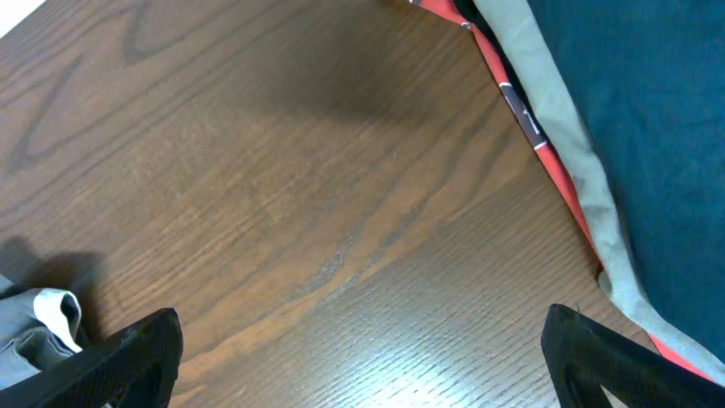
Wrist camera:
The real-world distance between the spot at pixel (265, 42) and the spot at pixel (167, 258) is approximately 18.4 cm.
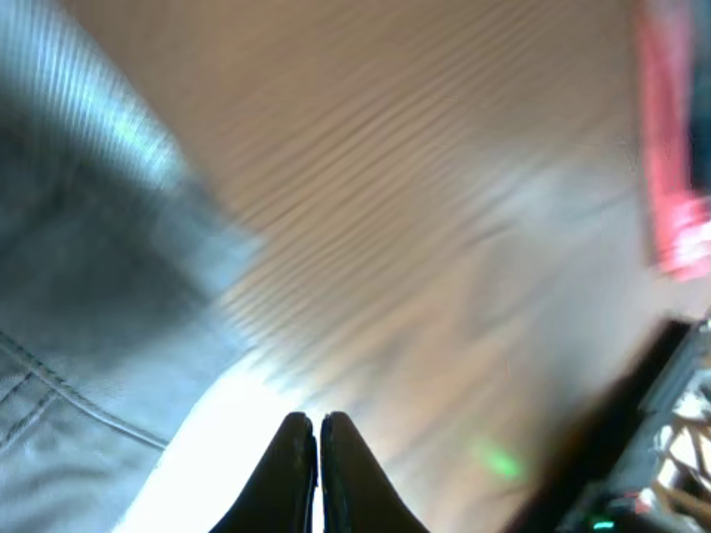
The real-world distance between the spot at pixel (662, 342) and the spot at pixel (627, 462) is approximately 12.8 cm.
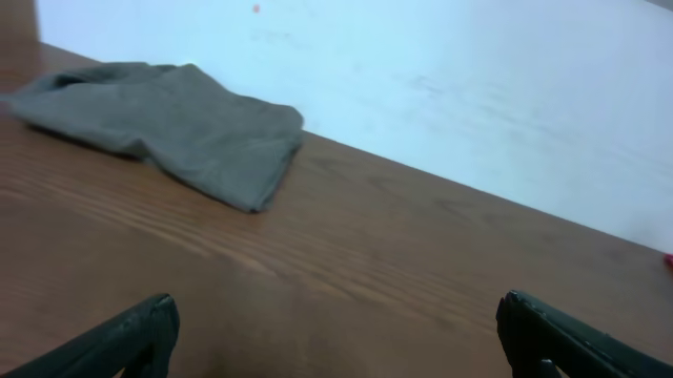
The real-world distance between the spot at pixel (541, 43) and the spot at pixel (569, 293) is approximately 36.4 cm.
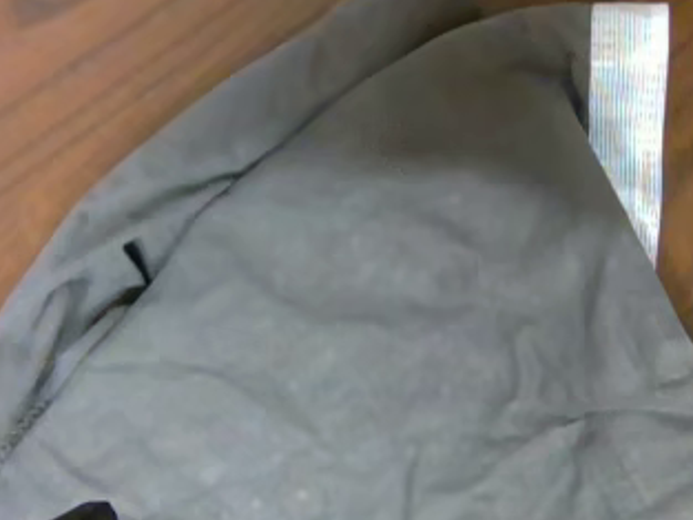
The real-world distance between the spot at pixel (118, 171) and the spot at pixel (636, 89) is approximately 20.2 cm.
